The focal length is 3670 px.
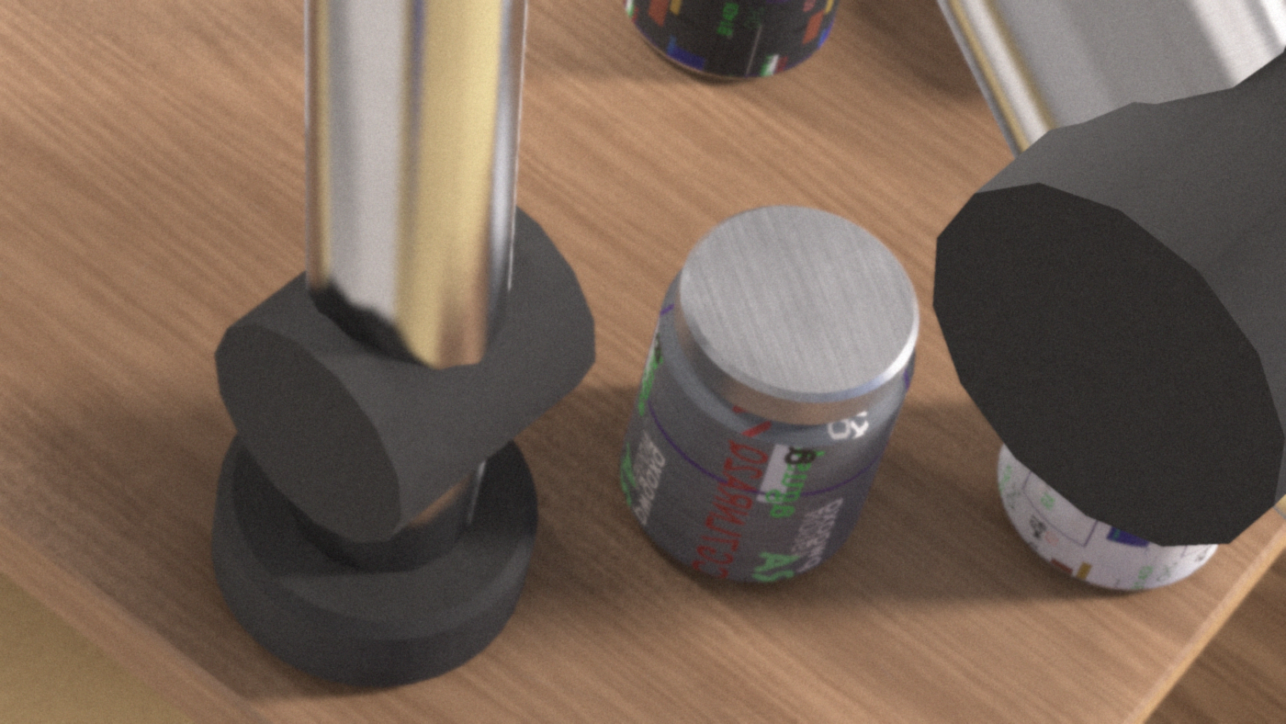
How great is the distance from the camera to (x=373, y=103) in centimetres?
90.0

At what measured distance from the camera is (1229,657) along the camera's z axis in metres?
2.023

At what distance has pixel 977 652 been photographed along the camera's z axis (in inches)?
43.81

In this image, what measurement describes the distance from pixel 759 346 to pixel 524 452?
11.6cm

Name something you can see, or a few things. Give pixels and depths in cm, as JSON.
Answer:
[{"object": "jar", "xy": [769, 392], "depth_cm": 103.4}]

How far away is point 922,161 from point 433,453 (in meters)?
0.299

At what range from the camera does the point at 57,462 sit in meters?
1.098

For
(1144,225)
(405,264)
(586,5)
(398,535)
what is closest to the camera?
(1144,225)

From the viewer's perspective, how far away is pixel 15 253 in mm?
1140

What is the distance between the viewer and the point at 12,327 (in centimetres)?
112.4

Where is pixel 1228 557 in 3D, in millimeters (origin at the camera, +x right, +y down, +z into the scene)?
(183, 61, 1149)

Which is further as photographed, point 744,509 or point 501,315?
point 744,509

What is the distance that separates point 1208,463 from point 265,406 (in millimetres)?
447

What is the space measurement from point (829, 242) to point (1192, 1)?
46.8cm

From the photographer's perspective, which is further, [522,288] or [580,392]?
[580,392]

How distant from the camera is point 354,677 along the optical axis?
1062mm

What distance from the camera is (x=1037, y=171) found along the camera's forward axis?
1.948ft

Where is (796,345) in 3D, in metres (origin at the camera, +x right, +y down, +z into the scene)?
(0.044, -0.005, 1.043)
